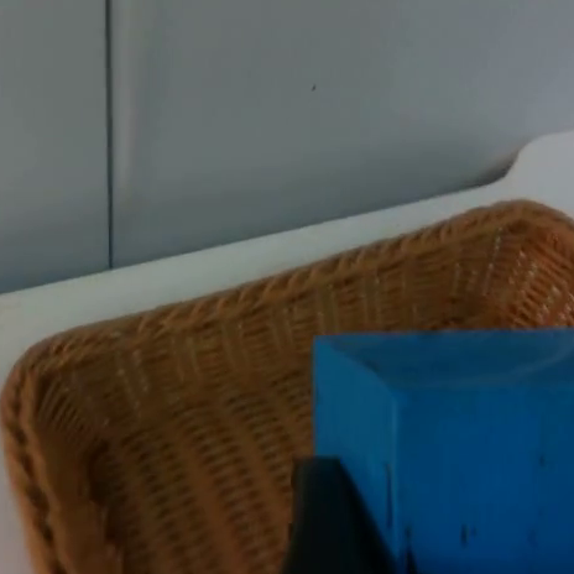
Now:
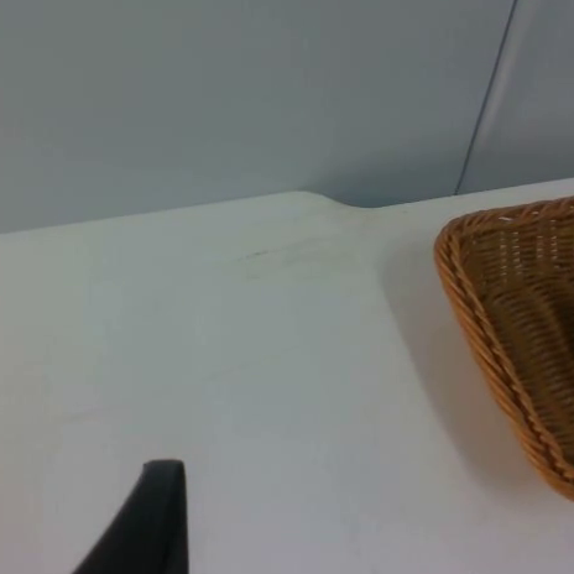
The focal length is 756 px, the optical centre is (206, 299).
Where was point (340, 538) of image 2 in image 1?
out of view
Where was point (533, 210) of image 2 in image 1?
[158, 319]
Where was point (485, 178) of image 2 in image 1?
[144, 242]
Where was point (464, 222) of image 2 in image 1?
[50, 348]
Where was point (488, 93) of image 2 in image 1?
[107, 138]
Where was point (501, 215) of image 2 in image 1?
[110, 331]
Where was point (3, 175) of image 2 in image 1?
out of view
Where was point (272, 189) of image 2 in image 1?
out of view
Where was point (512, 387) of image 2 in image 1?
out of view
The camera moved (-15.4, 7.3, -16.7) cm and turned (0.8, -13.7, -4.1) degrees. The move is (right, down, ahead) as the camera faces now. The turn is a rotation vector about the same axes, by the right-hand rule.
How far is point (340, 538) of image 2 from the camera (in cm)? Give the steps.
Match in image 1: out of view, so can't triangulate
Estimated depth ≈ 43.6 cm
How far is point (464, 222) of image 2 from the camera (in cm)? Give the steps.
Match in image 1: (50, 348)
Lens distortion: small
Corrected for the turn = (50, 348) rotated by (-0.8, 13.7, 4.1) degrees = (229, 353)
Disparity in x = 229 - 464 = -235 px
Pixels from centre = 229 - 206 = 23 px
Depth = (focal length * move right - pixels from centre * move ahead) / disparity = (756 * (-15.4) - 23 * (-16.7)) / (-235) = (-11642.4 - (-384.1)) / (-235) = -11258.3 / (-235) = 47.9 cm
